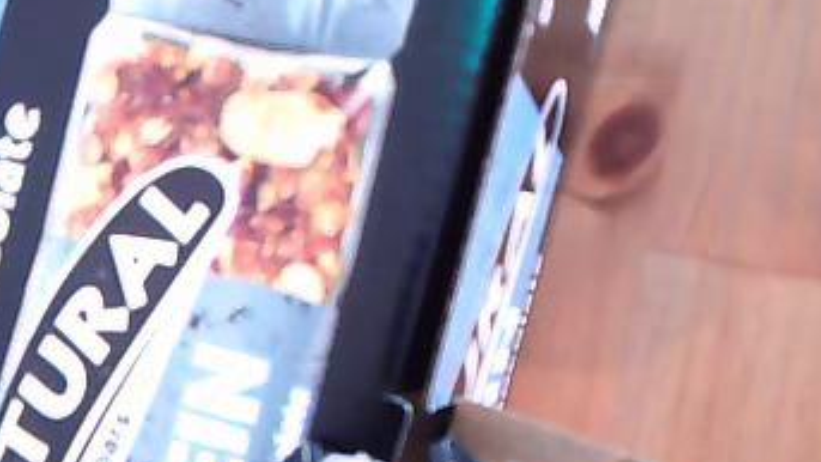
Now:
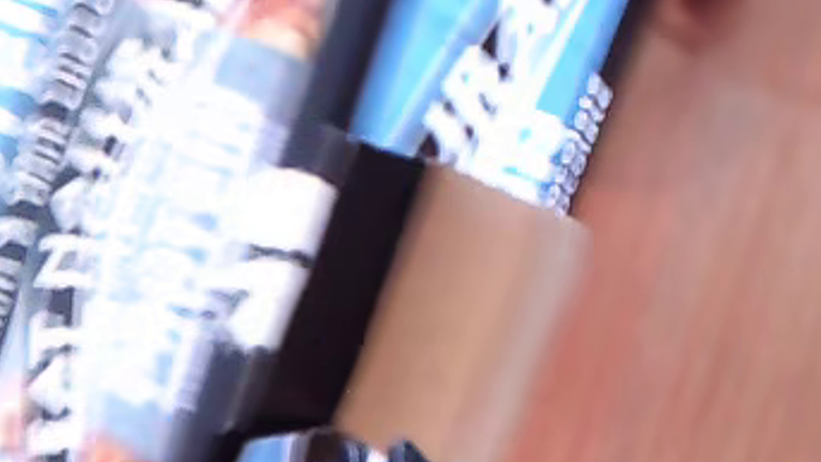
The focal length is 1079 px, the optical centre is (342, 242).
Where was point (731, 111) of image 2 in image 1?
[660, 278]
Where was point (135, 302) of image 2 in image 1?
out of view
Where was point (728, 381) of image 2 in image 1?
out of view
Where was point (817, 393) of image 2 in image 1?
out of view
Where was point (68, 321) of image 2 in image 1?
out of view
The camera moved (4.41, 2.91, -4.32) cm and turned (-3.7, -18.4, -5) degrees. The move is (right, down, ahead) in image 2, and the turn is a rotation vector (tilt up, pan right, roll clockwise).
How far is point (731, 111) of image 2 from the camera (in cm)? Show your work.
Match in image 1: (660, 278)
Lens distortion: small
Corrected for the turn = (660, 278) rotated by (3.7, 18.4, 5) degrees = (1089, 257)
Parallax in x = 1089 - 731 = 358 px
Pixels from centre = 1089 - 342 = 747 px
Depth = (focal length * move right - pixels from centre * move ahead) / parallax = (1079 * 4.41 - 747 * (-4.32)) / 358 = (4758.39 - (-3227.04)) / 358 = 7985.43 / 358 = 22.3 cm
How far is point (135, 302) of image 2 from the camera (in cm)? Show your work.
Match in image 1: out of view, so can't triangulate
Depth ≈ 18.2 cm
